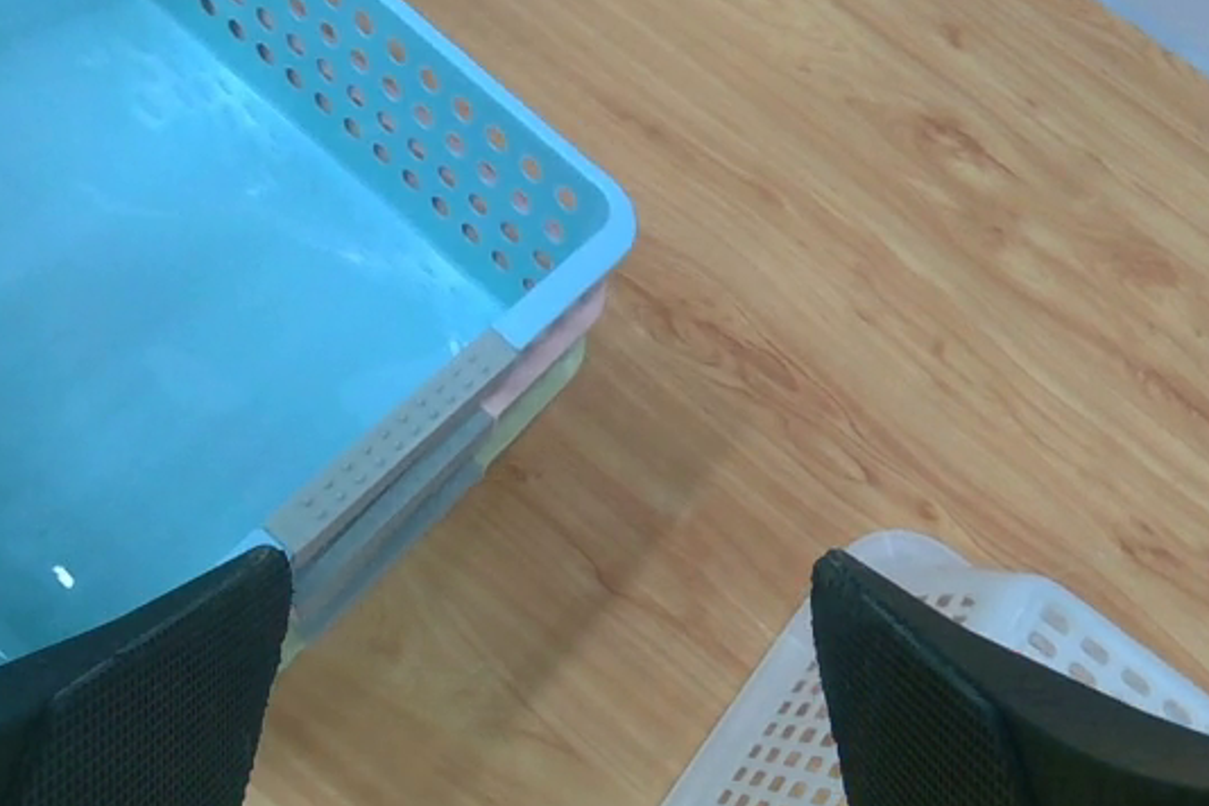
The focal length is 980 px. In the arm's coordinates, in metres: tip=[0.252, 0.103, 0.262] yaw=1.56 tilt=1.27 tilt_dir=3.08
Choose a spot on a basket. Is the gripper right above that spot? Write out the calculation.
Basket: pixel (118, 241)
Spot straight below the gripper: (474, 742)
Gap right in the image ≈ -0.144 m
Gap up in the image ≈ 0.168 m
Image right, in the arm's axes = (cos(yaw), sin(yaw)) = (cos(1.56), sin(1.56)) = (0.011, 1.000)
Image up, in the arm's axes = (-sin(yaw), cos(yaw)) = (-1.000, 0.011)
Move = gap right × image right + gap up × image up = -0.144 × (0.011, 1.000) + 0.168 × (-1.000, 0.011) = (-0.170, -0.142) m
New position = tip + move = (0.252, 0.103) + (-0.170, -0.142) = (0.082, -0.039) m
Length of the move = √((-0.170)² + (-0.142)²) = 0.222 m
Lined up (within 0.02 m)? 0.222 ≥ 0.02, so no
